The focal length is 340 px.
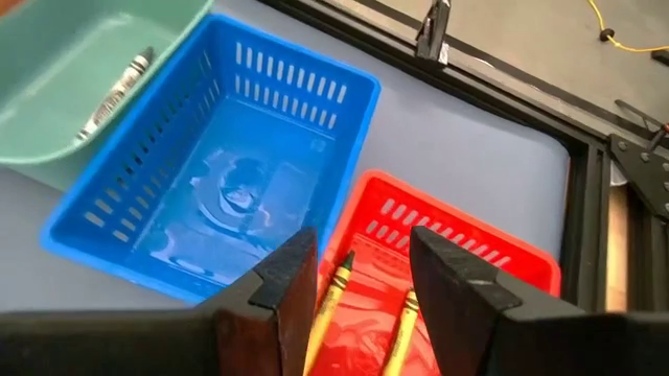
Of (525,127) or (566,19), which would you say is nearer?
(525,127)

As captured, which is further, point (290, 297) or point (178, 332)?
point (290, 297)

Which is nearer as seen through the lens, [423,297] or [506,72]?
[423,297]

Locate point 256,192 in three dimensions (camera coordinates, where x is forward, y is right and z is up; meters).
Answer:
(0.218, -0.050, -0.004)

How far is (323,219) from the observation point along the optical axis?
17.4 centimetres

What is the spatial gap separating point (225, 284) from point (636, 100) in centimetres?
225.2

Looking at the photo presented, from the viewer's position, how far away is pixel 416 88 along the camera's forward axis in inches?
11.25

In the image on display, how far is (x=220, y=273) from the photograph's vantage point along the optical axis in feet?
0.639

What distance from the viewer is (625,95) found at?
1715mm

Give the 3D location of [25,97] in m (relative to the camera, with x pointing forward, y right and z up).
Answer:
(0.212, -0.194, 0.056)

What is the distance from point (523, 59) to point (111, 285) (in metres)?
1.981

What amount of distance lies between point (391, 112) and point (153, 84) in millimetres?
169

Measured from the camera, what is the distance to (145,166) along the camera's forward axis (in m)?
0.181

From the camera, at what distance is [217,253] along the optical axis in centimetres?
19.9

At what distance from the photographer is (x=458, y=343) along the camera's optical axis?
0.072 meters

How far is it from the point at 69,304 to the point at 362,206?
0.161m

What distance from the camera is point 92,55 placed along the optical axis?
0.768ft

